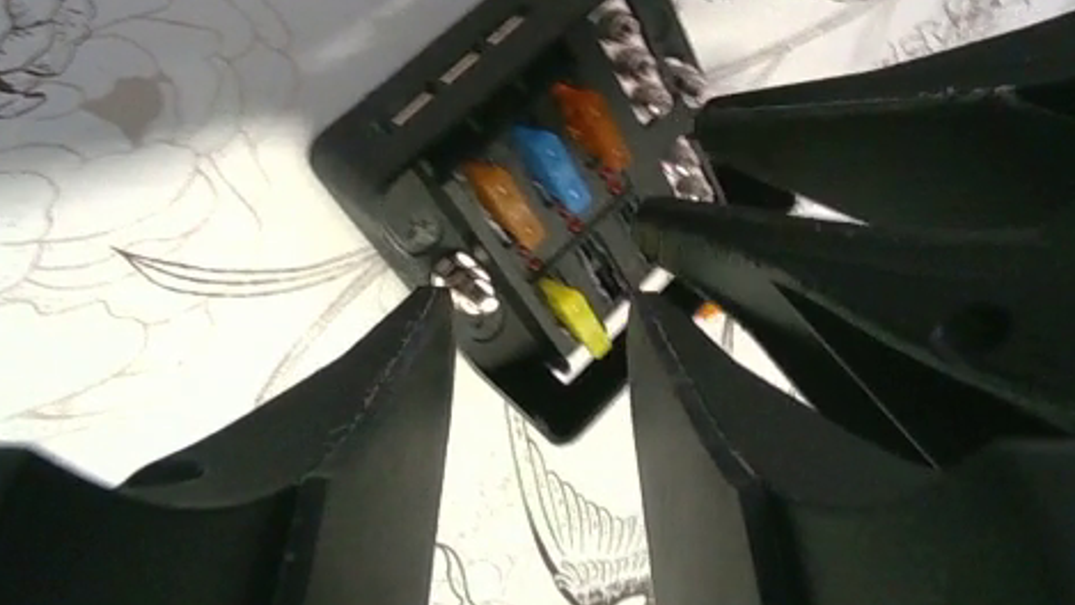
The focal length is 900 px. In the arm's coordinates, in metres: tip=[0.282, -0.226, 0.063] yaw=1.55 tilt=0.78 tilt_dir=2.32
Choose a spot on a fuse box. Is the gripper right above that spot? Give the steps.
Fuse box: pixel (493, 170)
Going straight down, the gripper lands at: (410, 235)
Offset right in the image ≈ 0.014 m
Offset up in the image ≈ 0.013 m
Image right, in the arm's axes = (cos(yaw), sin(yaw)) = (cos(1.55), sin(1.55)) = (0.021, 1.000)
Image up, in the arm's axes = (-sin(yaw), cos(yaw)) = (-1.000, 0.021)
Move = offset right × image right + offset up × image up = 0.014 × (0.021, 1.000) + 0.013 × (-1.000, 0.021) = (-0.013, 0.014) m
Goal = tip + move = (0.282, -0.226) + (-0.013, 0.014) = (0.269, -0.212) m
Length of the move = √((-0.013)² + 0.014²) = 0.019 m
Lined up (within 0.02 m)? 0.019 < 0.02, so yes
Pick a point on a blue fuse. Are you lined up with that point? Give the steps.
Blue fuse: pixel (544, 154)
Going straight down, the gripper lands at: (410, 235)
Offset right in the image ≈ 0.024 m
Offset up in the image ≈ 0.015 m
Image right, in the arm's axes = (cos(yaw), sin(yaw)) = (cos(1.55), sin(1.55)) = (0.021, 1.000)
Image up, in the arm's axes = (-sin(yaw), cos(yaw)) = (-1.000, 0.021)
Move = offset right × image right + offset up × image up = 0.024 × (0.021, 1.000) + 0.015 × (-1.000, 0.021) = (-0.014, 0.024) m
Goal = tip + move = (0.282, -0.226) + (-0.014, 0.024) = (0.268, -0.202) m
Length of the move = √((-0.014)² + 0.024²) = 0.028 m
Lined up (within 0.02 m)? 0.028 ≥ 0.02, so no
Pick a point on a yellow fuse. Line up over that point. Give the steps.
Yellow fuse: pixel (571, 308)
Going straight down, the gripper lands at: (410, 235)
Offset right in the image ≈ 0.030 m
Offset up in the image ≈ -0.020 m
Image right, in the arm's axes = (cos(yaw), sin(yaw)) = (cos(1.55), sin(1.55)) = (0.021, 1.000)
Image up, in the arm's axes = (-sin(yaw), cos(yaw)) = (-1.000, 0.021)
Move = offset right × image right + offset up × image up = 0.030 × (0.021, 1.000) + (-0.020) × (-1.000, 0.021) = (0.021, 0.030) m
Goal = tip + move = (0.282, -0.226) + (0.021, 0.030) = (0.303, -0.196) m
Length of the move = √(0.021² + 0.030²) = 0.037 m
Lined up before the move (within 0.02 m)? 0.037 ≥ 0.02, so no
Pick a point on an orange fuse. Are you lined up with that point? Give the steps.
Orange fuse: pixel (590, 127)
Going straight down, the gripper lands at: (410, 235)
Offset right in the image ≈ 0.036 m
Offset up in the image ≈ 0.020 m
Image right, in the arm's axes = (cos(yaw), sin(yaw)) = (cos(1.55), sin(1.55)) = (0.021, 1.000)
Image up, in the arm's axes = (-sin(yaw), cos(yaw)) = (-1.000, 0.021)
Move = offset right × image right + offset up × image up = 0.036 × (0.021, 1.000) + 0.020 × (-1.000, 0.021) = (-0.019, 0.036) m
Goal = tip + move = (0.282, -0.226) + (-0.019, 0.036) = (0.263, -0.190) m
Length of the move = √((-0.019)² + 0.036²) = 0.041 m
Lined up (within 0.02 m)? 0.041 ≥ 0.02, so no
